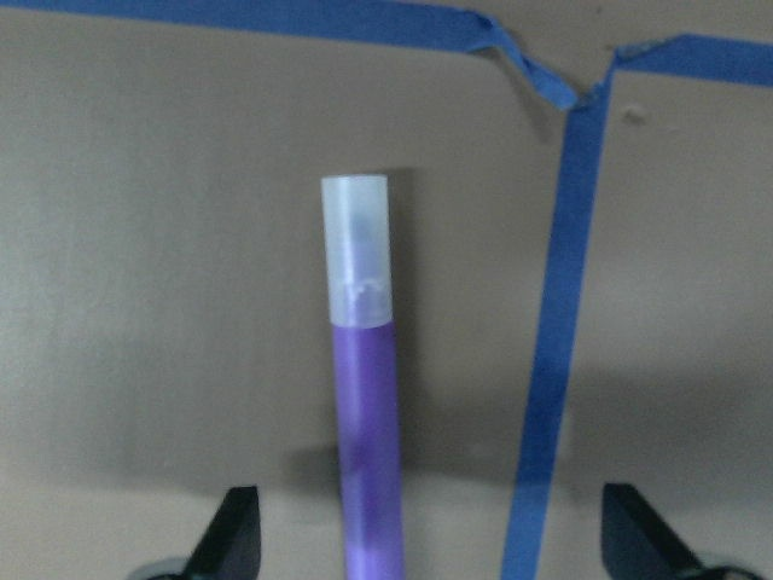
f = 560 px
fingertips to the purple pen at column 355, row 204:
0.086 m
